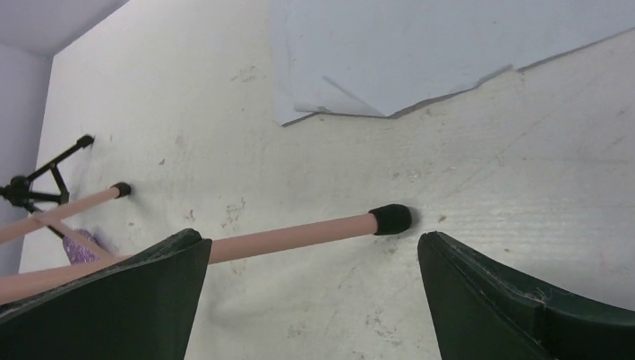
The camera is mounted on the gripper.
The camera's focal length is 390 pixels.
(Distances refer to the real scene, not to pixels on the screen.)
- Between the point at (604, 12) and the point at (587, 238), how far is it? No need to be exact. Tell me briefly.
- It comes to 125 mm.
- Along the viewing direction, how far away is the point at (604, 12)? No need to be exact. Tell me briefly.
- Looks like 212 mm.
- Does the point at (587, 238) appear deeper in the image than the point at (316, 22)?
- no
